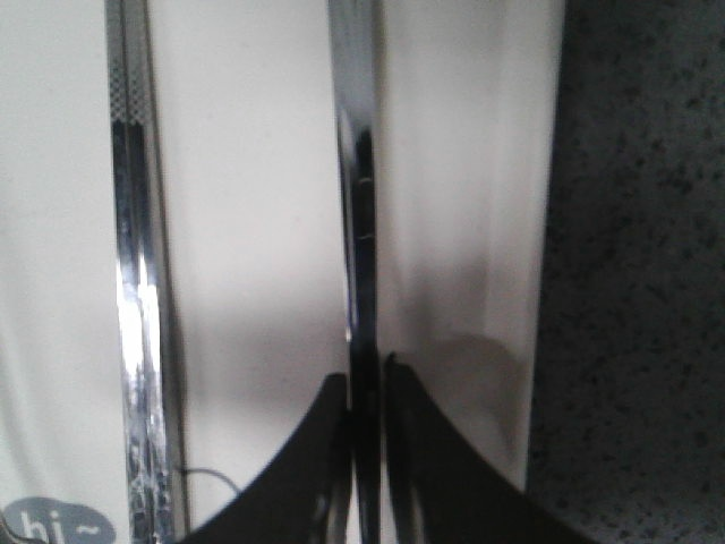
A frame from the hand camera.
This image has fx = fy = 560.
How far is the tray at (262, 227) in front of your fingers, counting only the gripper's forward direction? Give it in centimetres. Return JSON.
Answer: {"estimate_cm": 2.2}
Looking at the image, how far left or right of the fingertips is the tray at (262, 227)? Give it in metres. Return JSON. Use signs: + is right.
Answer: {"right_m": -0.025}
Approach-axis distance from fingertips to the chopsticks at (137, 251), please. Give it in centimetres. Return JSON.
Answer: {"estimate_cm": 2.3}
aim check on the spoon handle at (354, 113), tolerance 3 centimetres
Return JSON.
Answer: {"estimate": false}
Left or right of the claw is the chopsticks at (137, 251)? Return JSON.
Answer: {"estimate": "left"}
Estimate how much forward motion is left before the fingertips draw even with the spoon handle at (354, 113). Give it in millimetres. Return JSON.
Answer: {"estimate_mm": 22}
